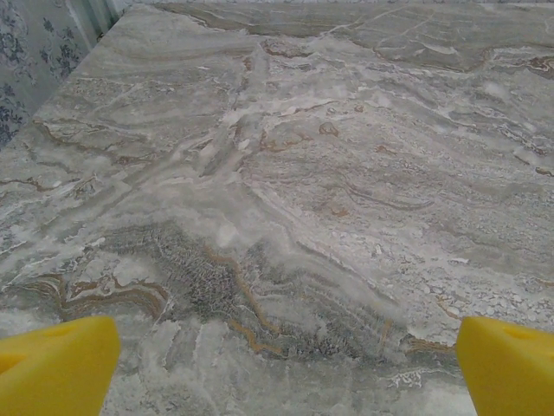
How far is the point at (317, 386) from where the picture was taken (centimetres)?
Roughly 14 cm from the viewpoint.

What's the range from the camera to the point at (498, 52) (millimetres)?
Roughly 299 mm.

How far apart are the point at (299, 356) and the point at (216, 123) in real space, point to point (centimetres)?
17 cm

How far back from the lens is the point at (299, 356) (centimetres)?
Roughly 15 cm from the viewpoint.

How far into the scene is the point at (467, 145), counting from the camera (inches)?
Around 9 in.

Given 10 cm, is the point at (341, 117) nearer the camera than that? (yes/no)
No.

